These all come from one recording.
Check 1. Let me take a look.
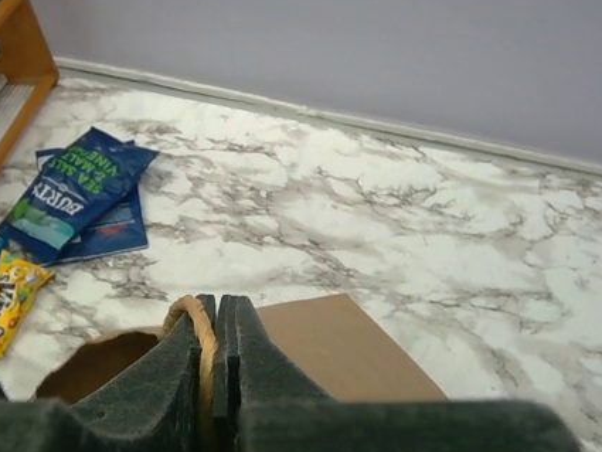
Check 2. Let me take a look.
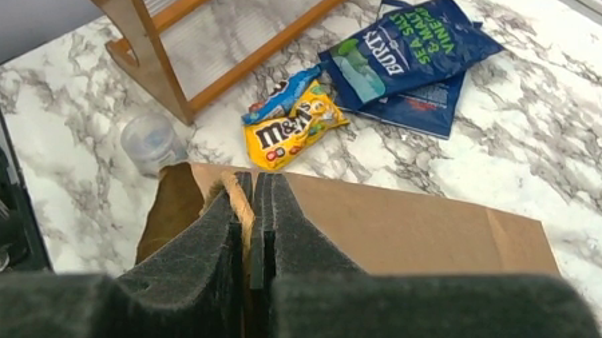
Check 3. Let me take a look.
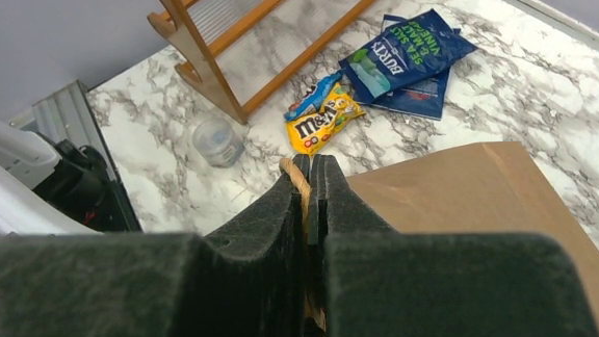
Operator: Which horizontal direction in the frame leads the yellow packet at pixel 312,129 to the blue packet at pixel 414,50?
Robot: right
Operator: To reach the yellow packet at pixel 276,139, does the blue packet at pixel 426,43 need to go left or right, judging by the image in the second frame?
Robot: left
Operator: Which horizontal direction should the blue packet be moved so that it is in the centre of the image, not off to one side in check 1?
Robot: right
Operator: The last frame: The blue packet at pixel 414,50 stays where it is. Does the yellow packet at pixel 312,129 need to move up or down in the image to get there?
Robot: up
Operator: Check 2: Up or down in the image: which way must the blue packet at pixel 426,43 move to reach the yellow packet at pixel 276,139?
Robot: down
